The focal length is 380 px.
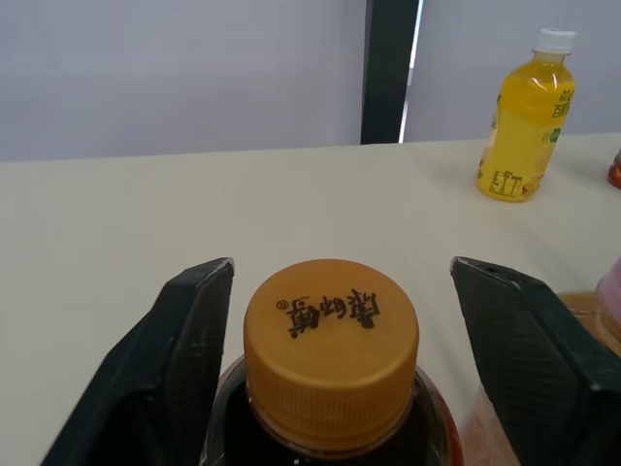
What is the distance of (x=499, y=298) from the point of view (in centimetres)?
7.6

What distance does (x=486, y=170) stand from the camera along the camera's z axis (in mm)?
402

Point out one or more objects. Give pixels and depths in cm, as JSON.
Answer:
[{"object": "red tea bottle", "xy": [330, 353], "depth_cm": 6.4}]

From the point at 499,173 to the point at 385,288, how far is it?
365 millimetres

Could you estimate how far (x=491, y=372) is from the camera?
78 millimetres

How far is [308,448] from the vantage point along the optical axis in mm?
65

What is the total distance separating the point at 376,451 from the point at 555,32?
0.395m

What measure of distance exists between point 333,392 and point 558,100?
38.1cm

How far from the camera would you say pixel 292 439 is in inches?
2.58

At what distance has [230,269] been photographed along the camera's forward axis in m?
0.090

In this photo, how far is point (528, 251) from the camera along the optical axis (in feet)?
1.061

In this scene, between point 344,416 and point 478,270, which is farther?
point 478,270

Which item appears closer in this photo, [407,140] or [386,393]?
[386,393]

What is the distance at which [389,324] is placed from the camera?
0.069m

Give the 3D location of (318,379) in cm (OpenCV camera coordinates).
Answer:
(0.1, 2.3, 6.0)

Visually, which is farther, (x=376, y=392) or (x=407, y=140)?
(x=407, y=140)

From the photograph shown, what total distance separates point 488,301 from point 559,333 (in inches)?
0.73

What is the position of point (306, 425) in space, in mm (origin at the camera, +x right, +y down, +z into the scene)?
(-1, 32, 63)
